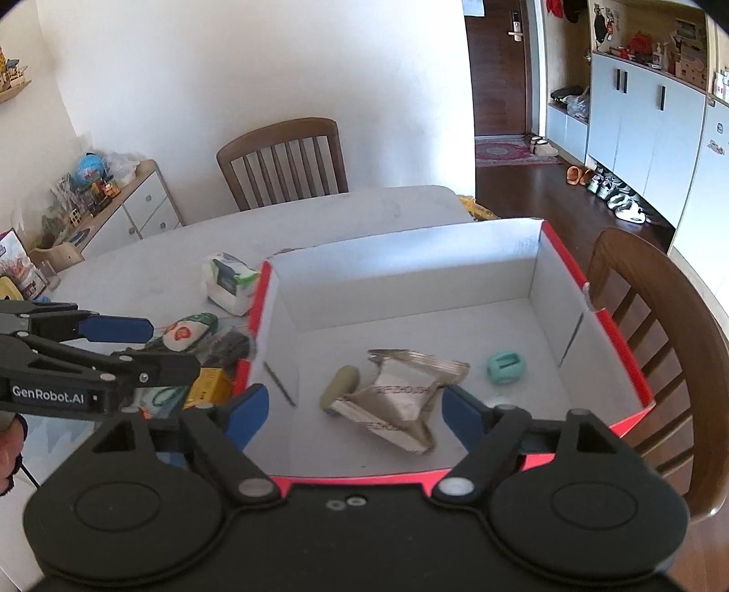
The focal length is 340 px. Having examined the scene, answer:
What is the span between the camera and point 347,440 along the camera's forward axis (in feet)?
0.945

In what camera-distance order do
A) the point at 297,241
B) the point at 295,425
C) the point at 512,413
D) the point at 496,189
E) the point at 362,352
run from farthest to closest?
the point at 496,189 > the point at 297,241 > the point at 362,352 > the point at 295,425 > the point at 512,413

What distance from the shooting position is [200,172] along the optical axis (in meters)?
1.202

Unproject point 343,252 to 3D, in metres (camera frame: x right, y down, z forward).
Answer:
(-0.014, -0.054, 0.318)

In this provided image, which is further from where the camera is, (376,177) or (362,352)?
(376,177)

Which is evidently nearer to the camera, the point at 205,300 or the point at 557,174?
the point at 205,300

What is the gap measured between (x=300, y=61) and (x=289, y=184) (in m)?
0.483

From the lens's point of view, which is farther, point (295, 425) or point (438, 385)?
point (295, 425)

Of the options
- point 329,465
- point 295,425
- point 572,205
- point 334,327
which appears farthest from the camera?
point 572,205

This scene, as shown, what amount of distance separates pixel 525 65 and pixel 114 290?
3.184m

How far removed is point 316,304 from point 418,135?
3.520ft

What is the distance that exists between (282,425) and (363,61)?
1175mm

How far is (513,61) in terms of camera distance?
6.757 feet

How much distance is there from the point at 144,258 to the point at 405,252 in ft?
1.917

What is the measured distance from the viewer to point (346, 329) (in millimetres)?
381

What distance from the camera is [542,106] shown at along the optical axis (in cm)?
217.3

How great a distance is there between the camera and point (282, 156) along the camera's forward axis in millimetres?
1146

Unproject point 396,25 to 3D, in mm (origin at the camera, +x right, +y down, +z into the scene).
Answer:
(130, -967, 846)

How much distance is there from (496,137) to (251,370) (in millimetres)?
3105

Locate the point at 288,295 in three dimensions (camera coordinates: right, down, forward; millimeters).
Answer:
(-73, -15, 349)

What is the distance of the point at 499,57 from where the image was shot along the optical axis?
6.716ft

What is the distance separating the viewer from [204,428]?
0.250 ft

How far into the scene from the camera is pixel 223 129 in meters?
1.089
